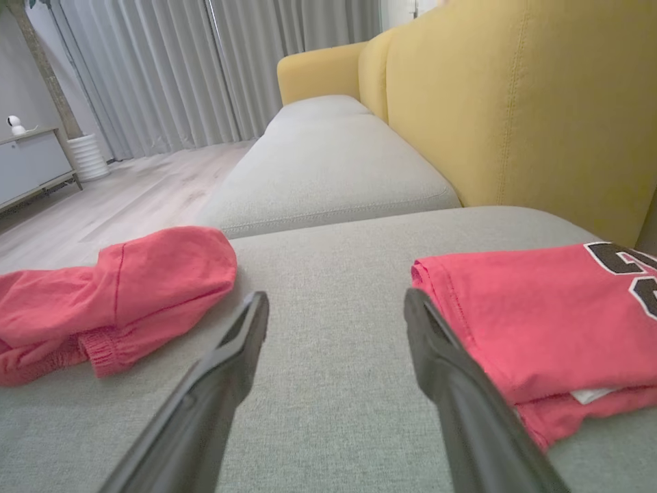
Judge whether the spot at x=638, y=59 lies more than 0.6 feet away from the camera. yes
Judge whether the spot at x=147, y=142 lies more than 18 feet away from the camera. no
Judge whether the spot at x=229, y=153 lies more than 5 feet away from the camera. yes
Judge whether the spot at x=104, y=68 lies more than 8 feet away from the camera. yes
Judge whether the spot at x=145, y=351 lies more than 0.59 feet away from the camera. yes
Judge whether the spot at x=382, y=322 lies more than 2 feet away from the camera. no
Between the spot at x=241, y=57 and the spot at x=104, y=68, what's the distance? around 4.5 feet
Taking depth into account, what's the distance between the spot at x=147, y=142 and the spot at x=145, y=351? around 13.6 feet
